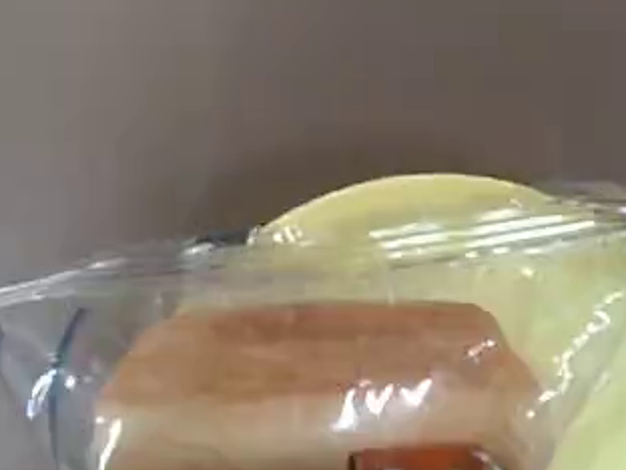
Prompt: How far is point (127, 260) from where the picture was taken?
1: 25 cm
2: 93 cm
3: 60 cm
4: 39 cm
Response: 1: 25 cm

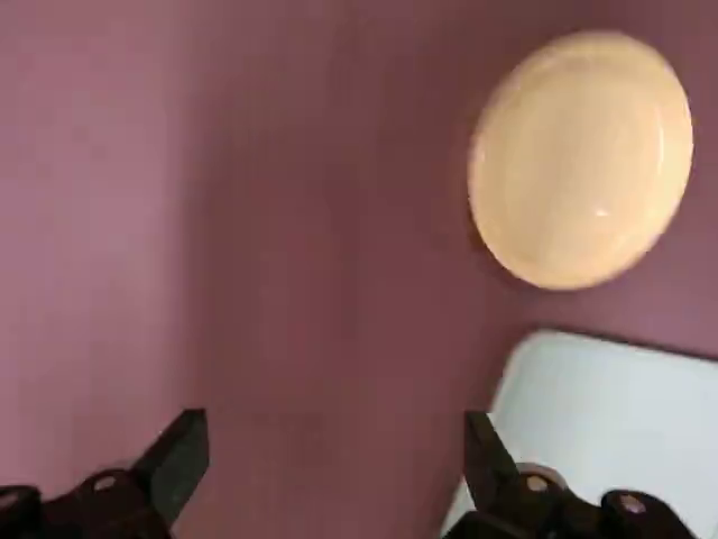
Prompt: How far is point (118, 116) from where the picture was taken?
1: 29 cm
2: 54 cm
Response: 1: 29 cm

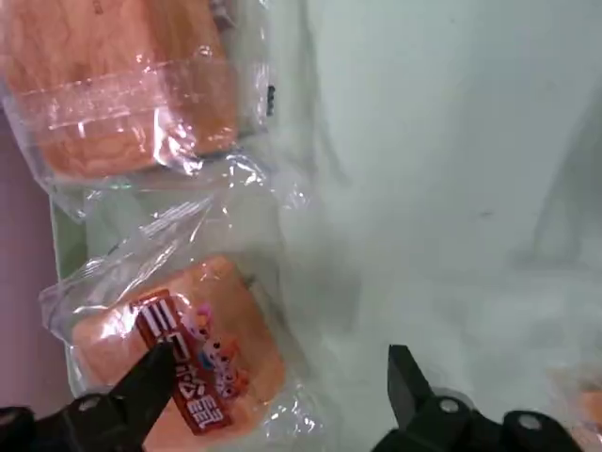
Prompt: How far is point (346, 170) from where the picture was taken?
1: 30 cm
2: 16 cm
3: 8 cm
4: 59 cm
Response: 2: 16 cm

